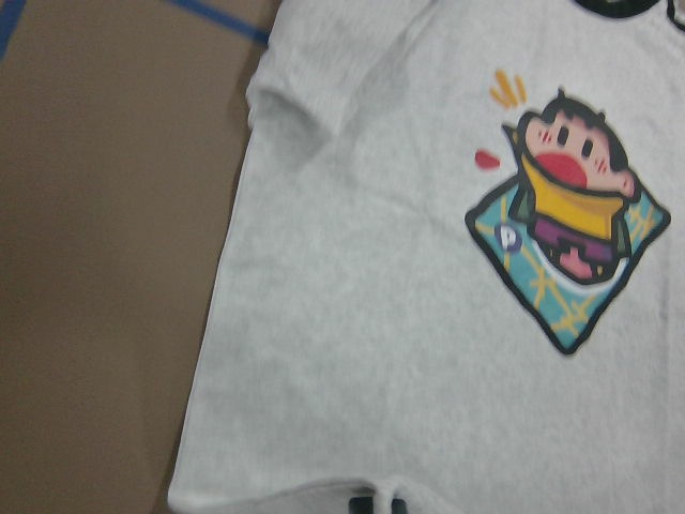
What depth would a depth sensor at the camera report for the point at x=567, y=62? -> 41.8 cm.
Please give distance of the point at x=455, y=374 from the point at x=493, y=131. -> 18.4 cm.
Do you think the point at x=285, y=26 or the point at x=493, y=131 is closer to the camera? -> The point at x=285, y=26.
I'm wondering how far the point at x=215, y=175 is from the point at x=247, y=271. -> 6.1 cm.
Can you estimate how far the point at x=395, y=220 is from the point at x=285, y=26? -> 14.1 cm.
